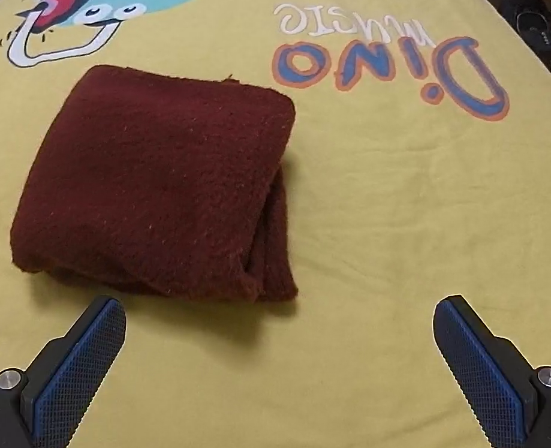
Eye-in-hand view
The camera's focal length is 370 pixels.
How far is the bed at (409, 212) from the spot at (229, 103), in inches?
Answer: 7.9in
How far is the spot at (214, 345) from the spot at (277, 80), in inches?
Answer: 12.9in
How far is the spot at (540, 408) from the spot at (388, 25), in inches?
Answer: 25.4in
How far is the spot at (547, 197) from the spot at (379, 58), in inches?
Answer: 11.9in
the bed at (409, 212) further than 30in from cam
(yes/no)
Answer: no
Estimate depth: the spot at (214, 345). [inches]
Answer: 11.2in
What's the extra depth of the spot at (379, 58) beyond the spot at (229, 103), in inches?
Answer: 6.5in
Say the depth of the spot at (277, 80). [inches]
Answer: 17.6in
